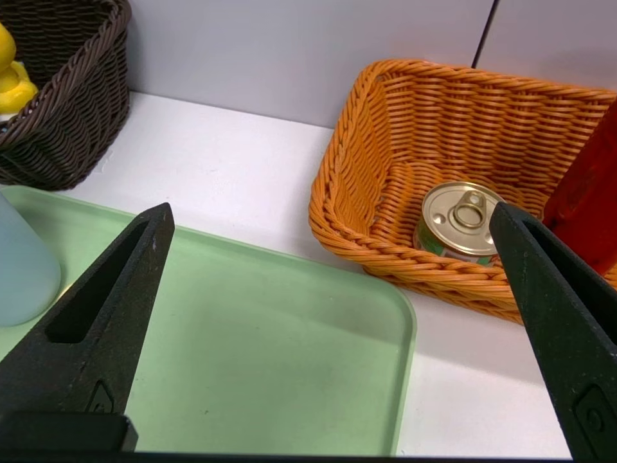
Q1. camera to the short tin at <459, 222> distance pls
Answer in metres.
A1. Along the camera's viewing axis, the short tin at <459, 222> is 0.292 m out.

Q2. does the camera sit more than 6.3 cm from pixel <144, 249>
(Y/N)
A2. Y

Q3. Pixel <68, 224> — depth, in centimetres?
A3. From the lens, pixel <68, 224> is about 34.6 cm away.

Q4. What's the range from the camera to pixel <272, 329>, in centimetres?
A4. Pixel <272, 329> sits 29.0 cm from the camera.

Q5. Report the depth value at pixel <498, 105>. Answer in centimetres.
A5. Pixel <498, 105> has a depth from the camera of 33.3 cm.

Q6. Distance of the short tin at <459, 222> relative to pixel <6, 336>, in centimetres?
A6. distance from pixel <6, 336> to the short tin at <459, 222> is roughly 32.8 cm

